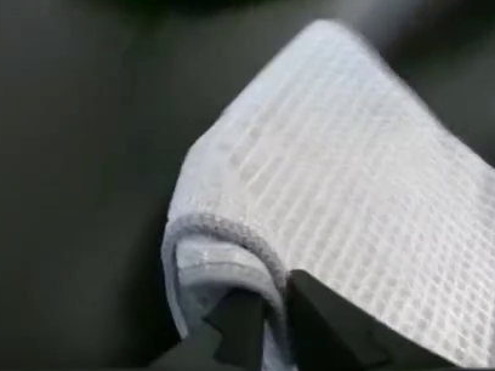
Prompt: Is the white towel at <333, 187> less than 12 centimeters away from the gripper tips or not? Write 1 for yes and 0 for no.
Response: 1

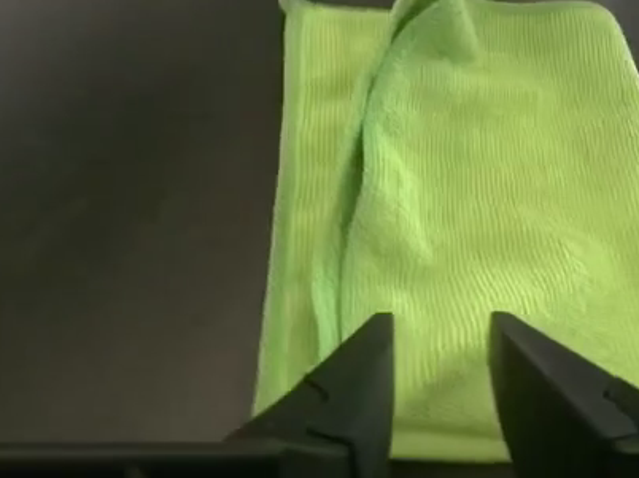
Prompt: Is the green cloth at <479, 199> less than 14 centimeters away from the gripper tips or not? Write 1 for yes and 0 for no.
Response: 1

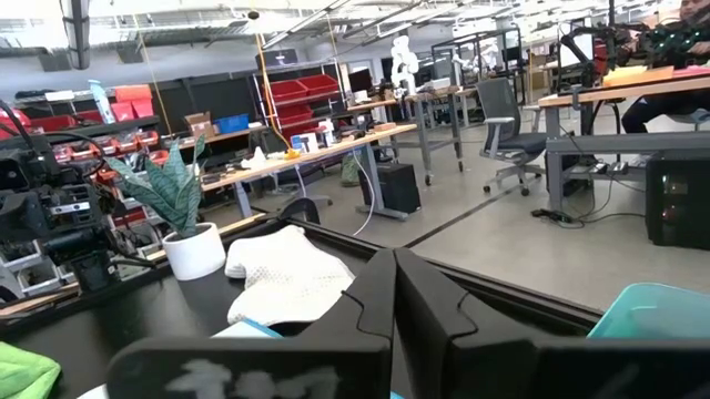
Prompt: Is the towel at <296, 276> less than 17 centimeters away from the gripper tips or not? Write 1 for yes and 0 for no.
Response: 0

